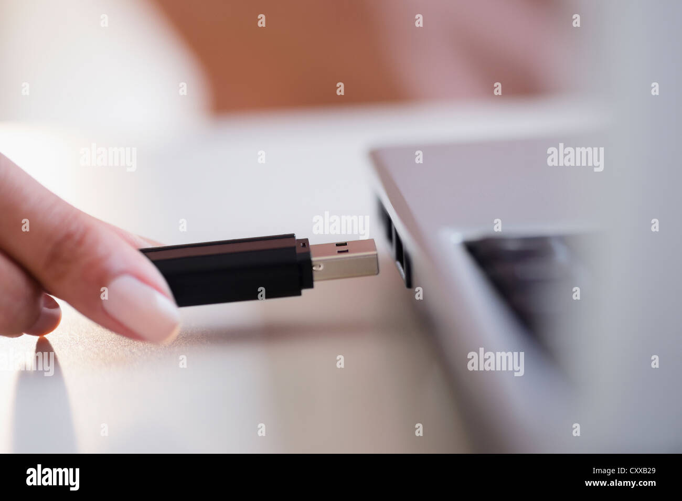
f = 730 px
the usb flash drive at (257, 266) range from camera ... 13 centimeters
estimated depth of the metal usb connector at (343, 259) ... 14 centimeters
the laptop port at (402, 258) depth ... 15 centimeters
